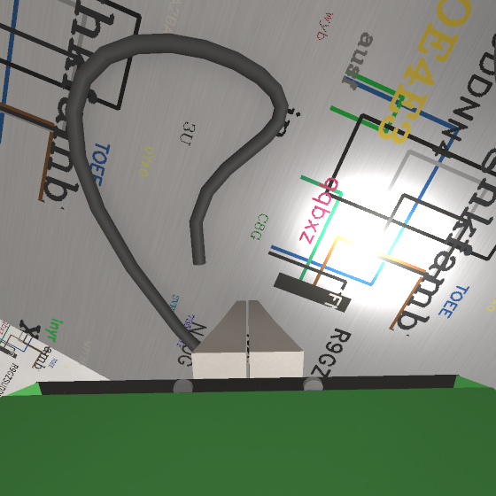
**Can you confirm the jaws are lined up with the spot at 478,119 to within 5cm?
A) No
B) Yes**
A) No

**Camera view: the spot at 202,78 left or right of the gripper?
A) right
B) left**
B) left

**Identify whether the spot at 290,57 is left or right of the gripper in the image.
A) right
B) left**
A) right

